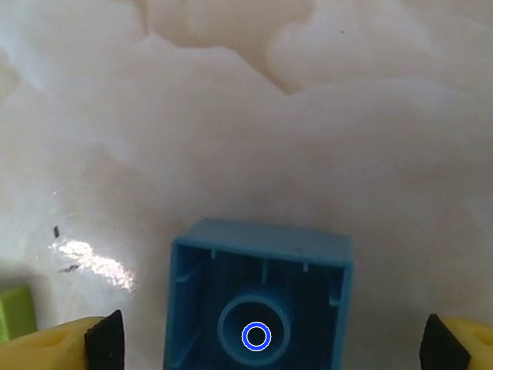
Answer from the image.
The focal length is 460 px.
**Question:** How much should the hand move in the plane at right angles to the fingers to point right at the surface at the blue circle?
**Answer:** Left 0.003m and up 0.006m

